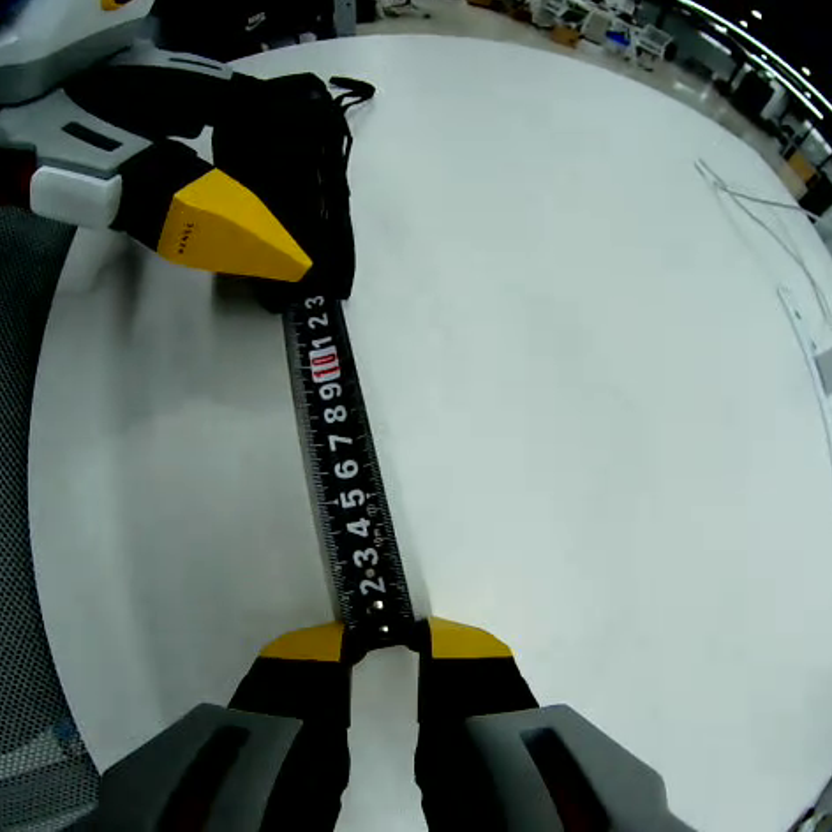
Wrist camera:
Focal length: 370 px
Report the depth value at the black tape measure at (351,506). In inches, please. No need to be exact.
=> The black tape measure at (351,506) lies at roughly 5 in from the camera.
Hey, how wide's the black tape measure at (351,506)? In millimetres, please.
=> The real width of the black tape measure at (351,506) is roughly 23 mm.
